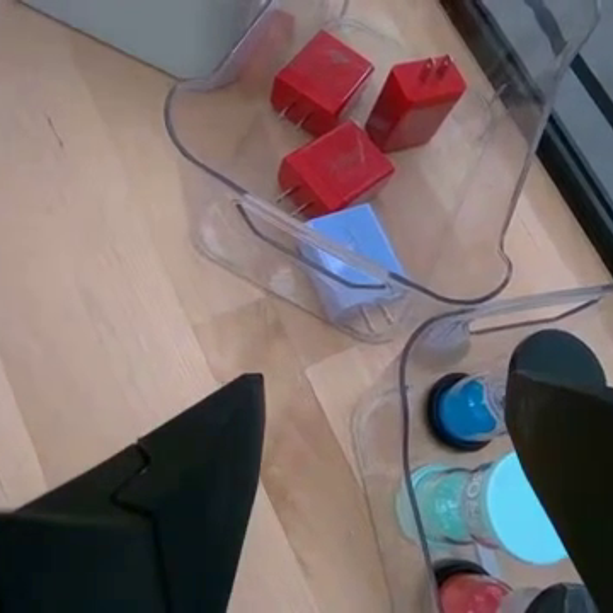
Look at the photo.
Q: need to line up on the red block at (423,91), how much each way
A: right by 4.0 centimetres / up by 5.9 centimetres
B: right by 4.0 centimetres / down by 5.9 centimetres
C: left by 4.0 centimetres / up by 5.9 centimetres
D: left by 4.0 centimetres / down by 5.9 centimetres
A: A
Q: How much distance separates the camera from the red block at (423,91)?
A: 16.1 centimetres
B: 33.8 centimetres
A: B
